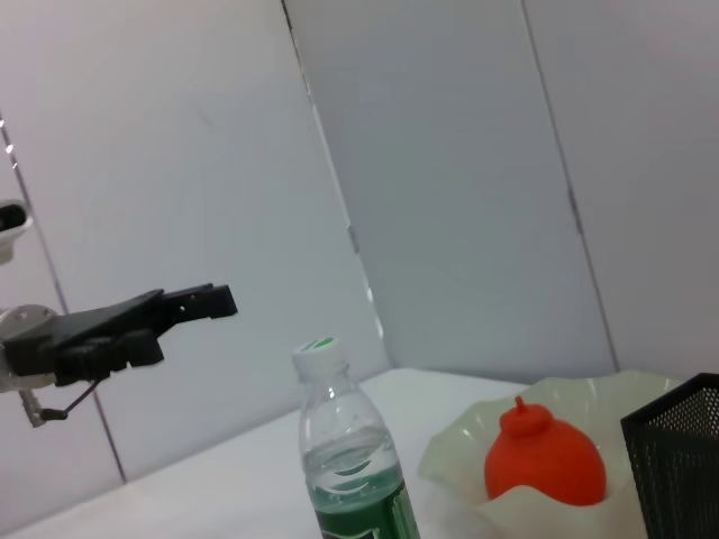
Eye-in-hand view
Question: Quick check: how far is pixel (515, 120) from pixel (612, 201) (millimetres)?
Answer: Around 135 mm.

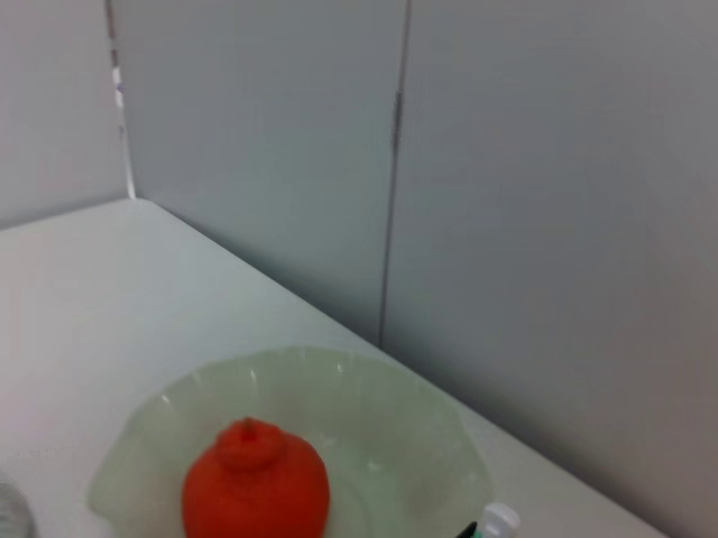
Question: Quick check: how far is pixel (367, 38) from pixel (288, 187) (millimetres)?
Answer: Around 174 mm.

